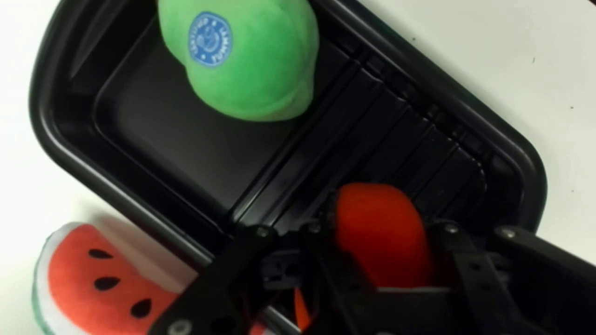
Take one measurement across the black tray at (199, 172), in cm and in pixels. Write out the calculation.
Physical span ≈ 23.7 cm
Edges: (35, 132), (517, 132)
Span in pixels = 517 − 35 = 482 px
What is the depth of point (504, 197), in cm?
16.8
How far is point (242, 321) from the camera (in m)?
0.087
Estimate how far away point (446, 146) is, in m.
0.186
